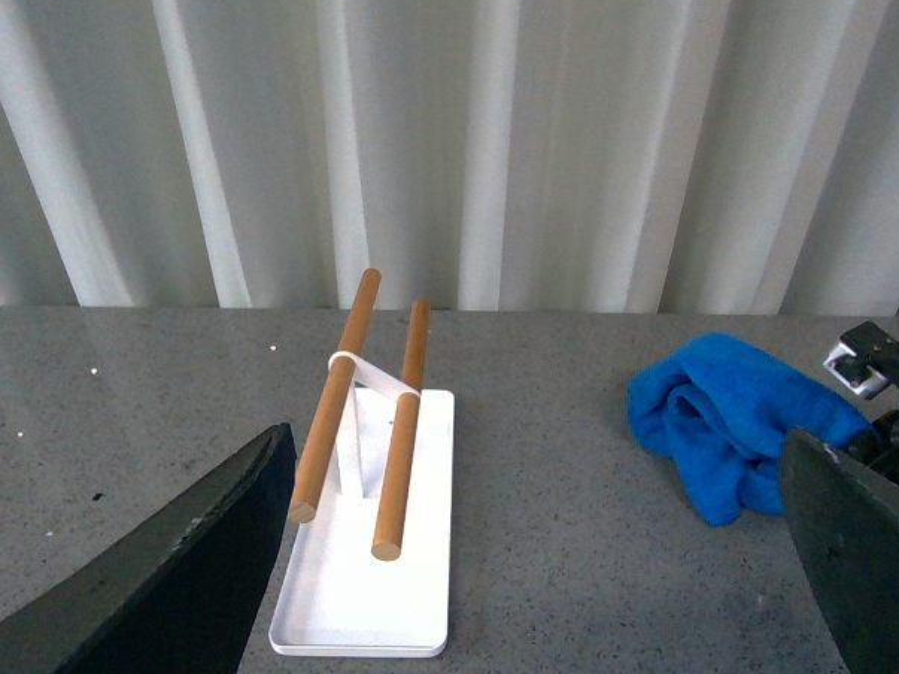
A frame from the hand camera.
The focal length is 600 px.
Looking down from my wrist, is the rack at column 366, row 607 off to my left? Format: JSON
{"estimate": true}

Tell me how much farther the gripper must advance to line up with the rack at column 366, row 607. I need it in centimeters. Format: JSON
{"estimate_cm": 15.9}

